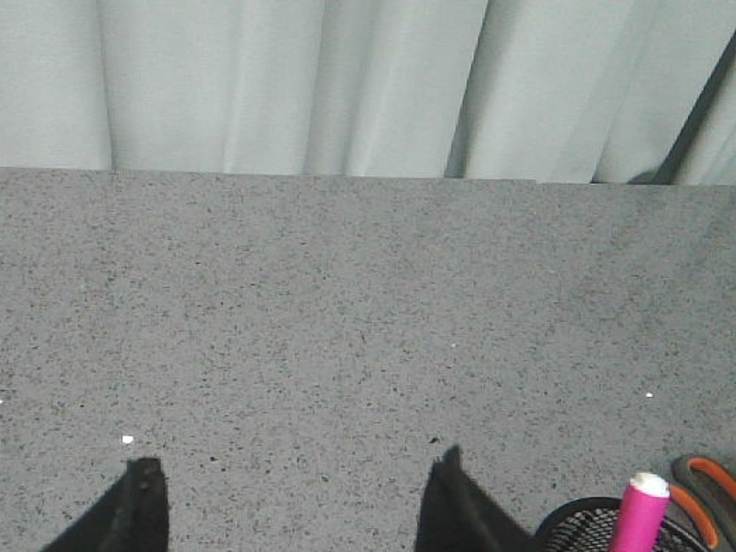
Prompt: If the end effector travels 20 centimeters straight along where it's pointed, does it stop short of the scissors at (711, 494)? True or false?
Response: true

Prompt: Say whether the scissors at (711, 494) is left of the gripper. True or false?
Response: false

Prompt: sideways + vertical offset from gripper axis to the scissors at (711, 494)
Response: right 25.1 centimeters / down 17.9 centimeters

